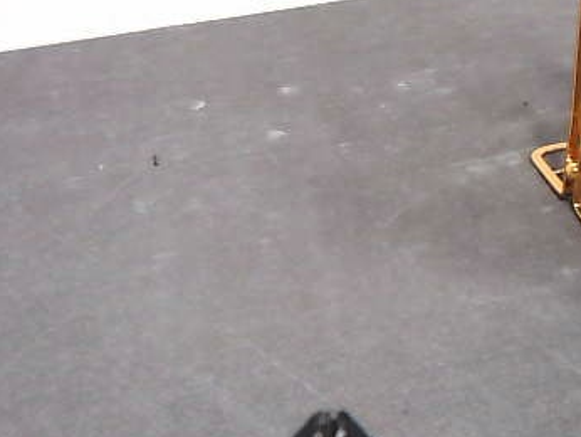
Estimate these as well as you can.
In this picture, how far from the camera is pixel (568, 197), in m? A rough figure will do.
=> About 0.38 metres.
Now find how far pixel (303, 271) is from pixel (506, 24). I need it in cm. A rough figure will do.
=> About 35 centimetres.
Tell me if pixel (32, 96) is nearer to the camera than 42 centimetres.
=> No.
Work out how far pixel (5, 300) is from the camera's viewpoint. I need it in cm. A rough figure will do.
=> About 37 centimetres.
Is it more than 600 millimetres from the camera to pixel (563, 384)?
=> No.
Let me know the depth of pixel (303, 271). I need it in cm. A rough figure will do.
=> About 36 centimetres.
